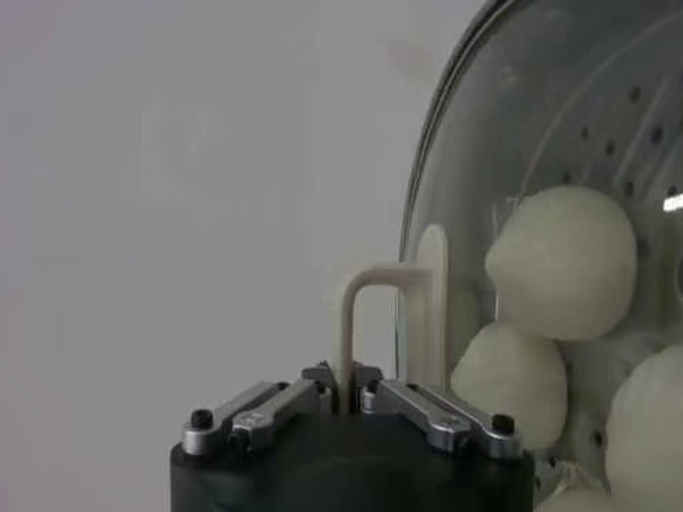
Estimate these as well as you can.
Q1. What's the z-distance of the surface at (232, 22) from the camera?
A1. The camera is 0.519m from the surface at (232, 22).

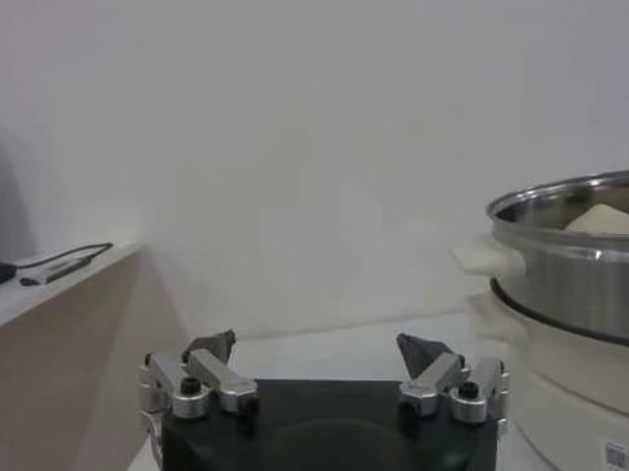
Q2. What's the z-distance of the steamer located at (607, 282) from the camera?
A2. The camera is 0.274m from the steamer located at (607, 282).

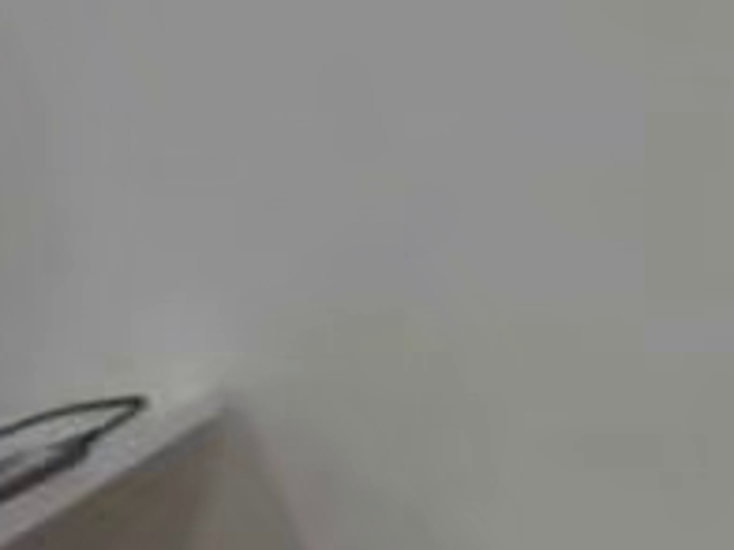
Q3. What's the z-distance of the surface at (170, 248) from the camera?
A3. The camera is 0.773m from the surface at (170, 248).

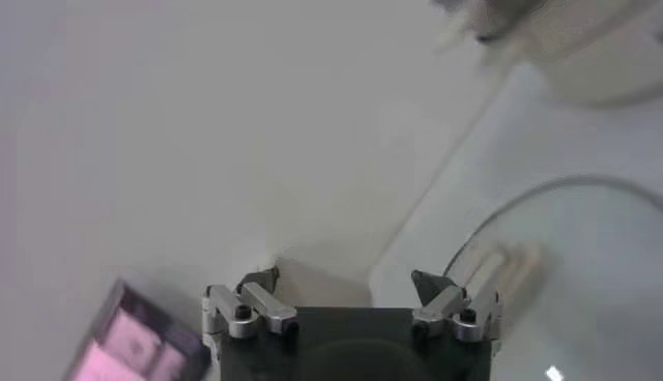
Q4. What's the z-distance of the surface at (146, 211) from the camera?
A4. The camera is 0.739m from the surface at (146, 211).

